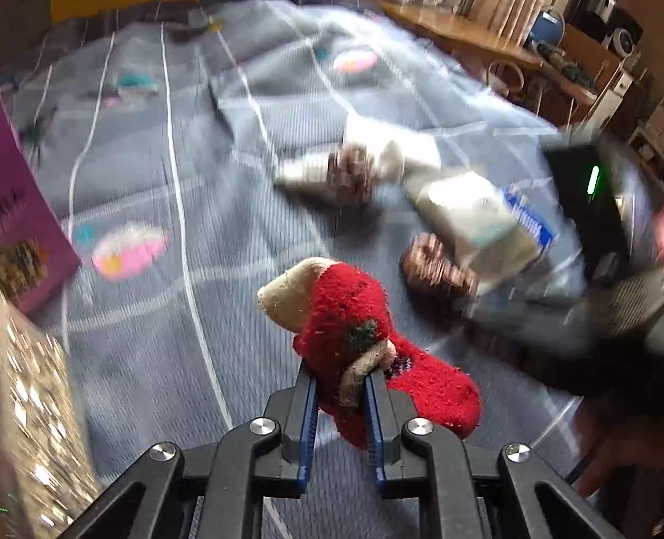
| distance from camera to the point at (560, 89) | 47.2 inches. |
| the point at (431, 228) z distance from camera | 10.7 inches. |
| range to the point at (534, 371) | 4.0 inches. |
| the point at (510, 240) depth | 9.2 inches. |
| deeper of the point at (435, 380) and the point at (503, 310) | The point at (503, 310). |
| camera range to the point at (376, 402) | 3.4 inches. |
| straight-line distance the point at (560, 89) to the point at (435, 380) | 73.7 inches. |
